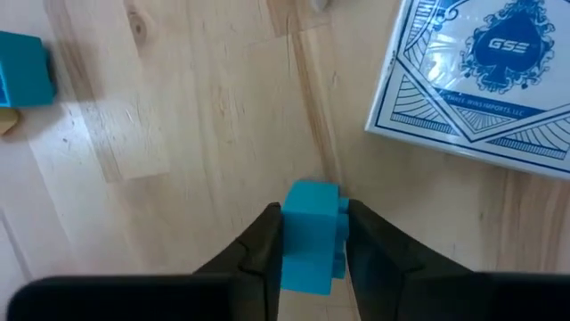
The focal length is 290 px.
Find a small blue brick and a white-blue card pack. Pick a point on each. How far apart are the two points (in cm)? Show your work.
Small blue brick: at (313, 209), depth ≈ 9.8 cm
White-blue card pack: at (472, 101), depth ≈ 8.8 cm
Difference in the image plane ≈ 5.9 cm
Depth difference = 9.8 − 8.8 = 1.0 cm
Distance = √(difference in the image plane² + depth difference²) = √(5.9² + 1.0²) = 6.0 cm
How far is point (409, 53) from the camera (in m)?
0.089
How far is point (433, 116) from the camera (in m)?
0.092
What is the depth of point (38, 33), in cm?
14.1
